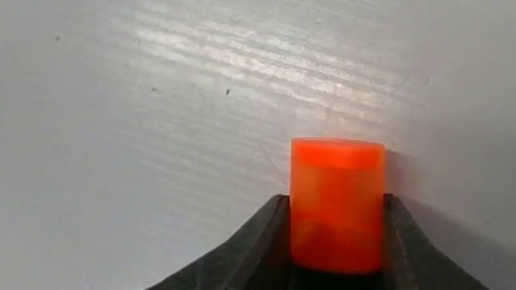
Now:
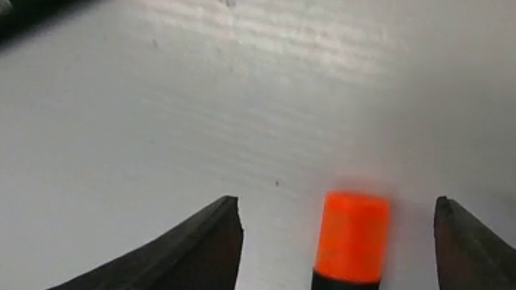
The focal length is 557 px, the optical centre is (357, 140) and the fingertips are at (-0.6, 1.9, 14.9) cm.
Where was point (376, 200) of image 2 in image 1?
[367, 144]
